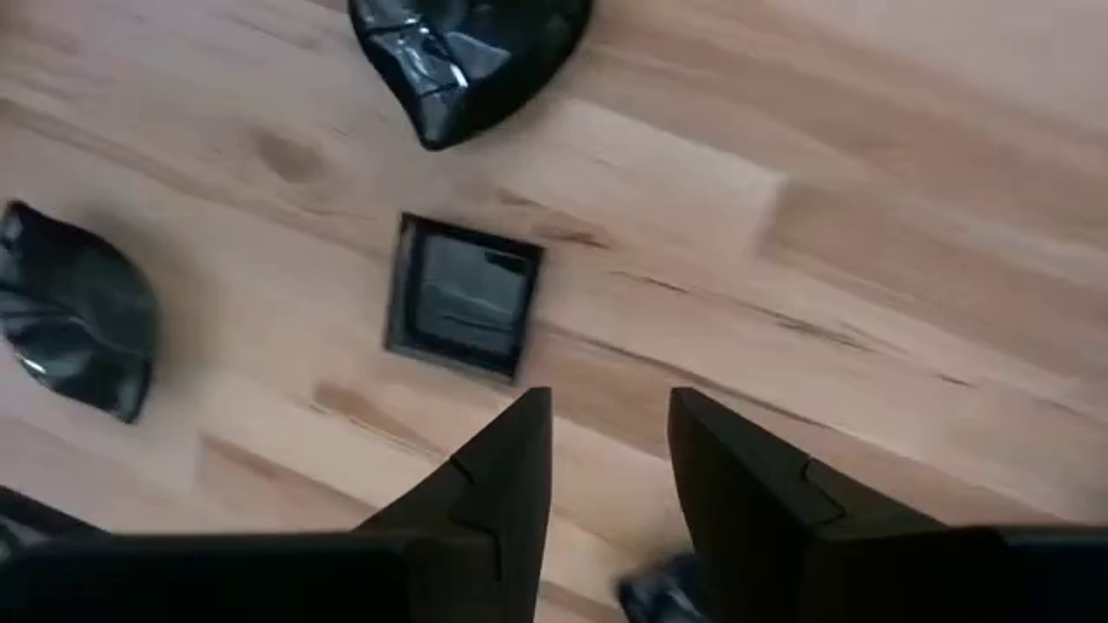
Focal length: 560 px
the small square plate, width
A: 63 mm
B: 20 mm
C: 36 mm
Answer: A: 63 mm
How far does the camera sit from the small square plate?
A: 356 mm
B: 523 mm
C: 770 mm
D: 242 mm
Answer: D: 242 mm
